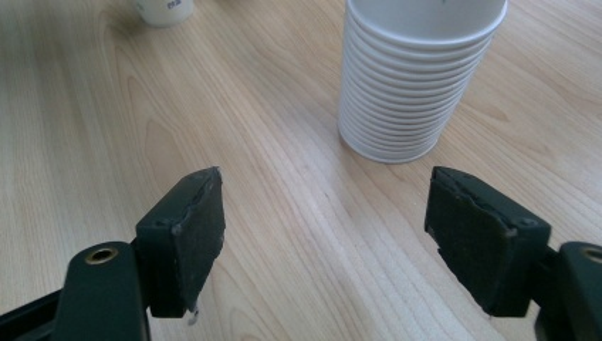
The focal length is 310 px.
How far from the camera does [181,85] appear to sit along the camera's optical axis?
25.9cm

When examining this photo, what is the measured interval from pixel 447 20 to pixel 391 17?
22mm

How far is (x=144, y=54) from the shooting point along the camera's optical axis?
28.2 centimetres

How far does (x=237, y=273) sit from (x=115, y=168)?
122 millimetres

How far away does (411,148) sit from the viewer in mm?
195

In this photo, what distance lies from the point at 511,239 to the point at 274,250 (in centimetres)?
13.6

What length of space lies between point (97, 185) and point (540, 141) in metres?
0.309

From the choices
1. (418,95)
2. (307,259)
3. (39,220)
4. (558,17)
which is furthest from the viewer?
(558,17)

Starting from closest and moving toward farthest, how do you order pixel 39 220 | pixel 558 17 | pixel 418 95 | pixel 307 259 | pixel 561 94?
1. pixel 418 95
2. pixel 307 259
3. pixel 39 220
4. pixel 561 94
5. pixel 558 17

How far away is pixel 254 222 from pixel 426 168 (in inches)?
4.65

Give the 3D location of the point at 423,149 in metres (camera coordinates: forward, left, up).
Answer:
(0.203, -0.081, 0.013)

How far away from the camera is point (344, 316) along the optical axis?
6.45 inches

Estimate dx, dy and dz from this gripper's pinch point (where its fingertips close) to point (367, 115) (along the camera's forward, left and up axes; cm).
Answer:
(6.7, -3.0, 3.8)

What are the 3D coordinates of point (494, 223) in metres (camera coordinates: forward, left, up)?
(0.071, -0.045, -0.012)

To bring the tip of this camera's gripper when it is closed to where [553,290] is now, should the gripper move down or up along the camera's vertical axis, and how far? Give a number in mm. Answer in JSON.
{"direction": "down", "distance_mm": 19}

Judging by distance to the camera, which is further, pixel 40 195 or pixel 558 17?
pixel 558 17

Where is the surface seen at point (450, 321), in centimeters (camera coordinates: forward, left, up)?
(15.9, -7.8, -7.9)

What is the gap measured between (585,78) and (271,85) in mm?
242

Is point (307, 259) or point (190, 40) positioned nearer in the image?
point (307, 259)

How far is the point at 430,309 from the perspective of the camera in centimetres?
16.3

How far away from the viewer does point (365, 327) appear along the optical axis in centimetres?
16.0

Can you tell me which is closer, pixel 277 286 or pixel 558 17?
pixel 277 286

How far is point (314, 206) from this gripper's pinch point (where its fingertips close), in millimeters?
86

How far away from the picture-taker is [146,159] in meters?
0.223

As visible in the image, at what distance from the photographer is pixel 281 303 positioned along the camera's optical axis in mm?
169

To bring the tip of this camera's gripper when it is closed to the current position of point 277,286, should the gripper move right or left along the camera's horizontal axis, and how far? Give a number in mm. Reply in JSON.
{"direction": "left", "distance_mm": 22}

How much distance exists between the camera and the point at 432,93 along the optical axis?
6.07 inches
